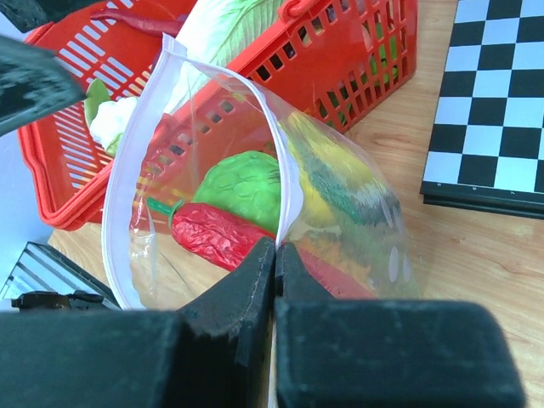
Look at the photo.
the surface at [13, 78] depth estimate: 101 mm.
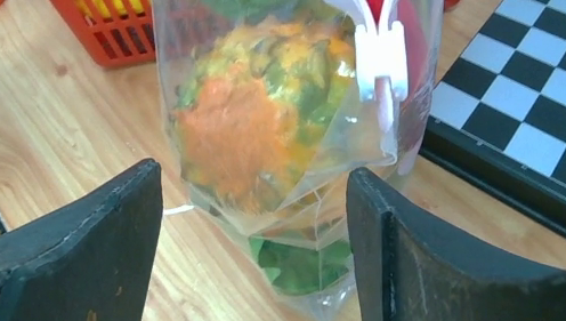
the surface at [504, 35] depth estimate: 436 mm.
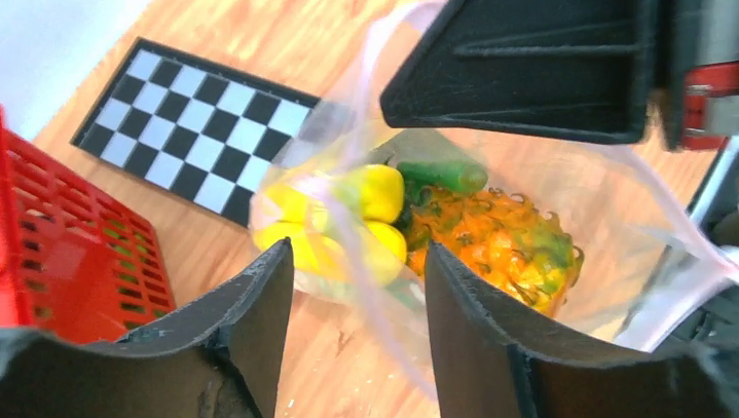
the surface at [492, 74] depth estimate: 126 mm.
